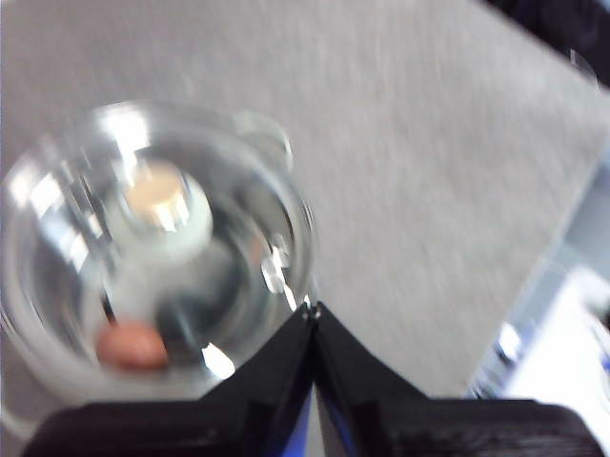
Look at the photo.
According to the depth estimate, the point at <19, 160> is 511 millimeters from the camera.
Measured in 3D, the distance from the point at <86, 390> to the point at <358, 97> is 526 millimeters.
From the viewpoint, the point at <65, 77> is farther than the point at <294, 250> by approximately 201 millimeters.
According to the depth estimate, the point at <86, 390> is 286 millimeters from the camera.
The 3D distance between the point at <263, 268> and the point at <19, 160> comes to 324 millimeters.
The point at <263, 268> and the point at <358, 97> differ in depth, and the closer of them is the point at <263, 268>.
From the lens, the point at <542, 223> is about 594 millimeters away.
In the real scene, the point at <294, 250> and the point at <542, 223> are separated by 396 millimeters, point to point.
